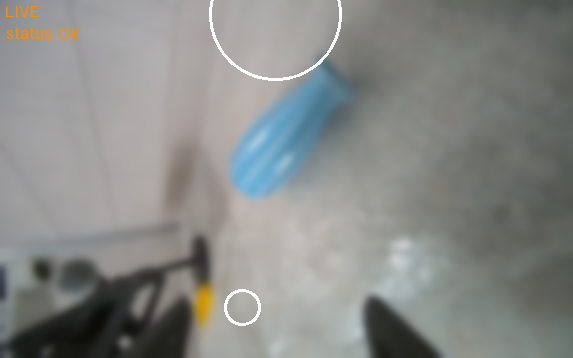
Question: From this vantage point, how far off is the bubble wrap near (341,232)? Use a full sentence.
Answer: In this image, the depth of the bubble wrap near (341,232) is roughly 6.9 inches.

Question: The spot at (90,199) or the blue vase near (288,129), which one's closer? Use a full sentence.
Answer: Comparing the blue vase near (288,129) and the spot at (90,199), the smaller distance from the camera belongs to the blue vase near (288,129).

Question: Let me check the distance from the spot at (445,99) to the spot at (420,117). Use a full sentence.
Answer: The distance of the spot at (445,99) from the spot at (420,117) is about 0.5 inches.

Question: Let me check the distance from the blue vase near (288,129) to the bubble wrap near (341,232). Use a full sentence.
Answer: As the crow flies, the blue vase near (288,129) to the bubble wrap near (341,232) is 3.7 inches.

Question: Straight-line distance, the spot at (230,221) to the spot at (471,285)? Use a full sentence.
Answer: Going straight from the spot at (230,221) to the spot at (471,285) covers 13.1 inches.

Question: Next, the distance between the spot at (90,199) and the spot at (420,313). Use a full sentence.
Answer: distance from the spot at (90,199) to the spot at (420,313) is roughly 29.0 inches

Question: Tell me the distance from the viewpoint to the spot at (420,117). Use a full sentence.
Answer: The photo places the spot at (420,117) at a depth of 4.7 inches.

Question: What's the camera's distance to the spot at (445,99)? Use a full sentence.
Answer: From the lens, the spot at (445,99) is about 4.3 inches away.

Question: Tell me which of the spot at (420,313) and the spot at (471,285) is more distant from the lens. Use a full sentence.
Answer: Of the spot at (420,313) and the spot at (471,285), the more remote from the camera is the spot at (420,313).

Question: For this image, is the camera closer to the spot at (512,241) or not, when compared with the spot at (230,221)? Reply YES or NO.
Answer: YES

